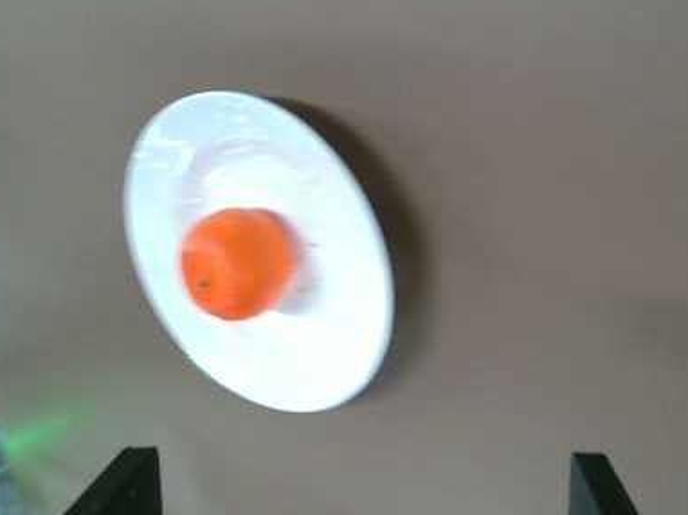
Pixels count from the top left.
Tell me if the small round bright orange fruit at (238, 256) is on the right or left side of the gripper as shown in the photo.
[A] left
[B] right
A
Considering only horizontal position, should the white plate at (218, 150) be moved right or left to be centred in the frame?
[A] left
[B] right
B
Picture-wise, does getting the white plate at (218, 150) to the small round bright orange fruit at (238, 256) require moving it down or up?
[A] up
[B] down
B
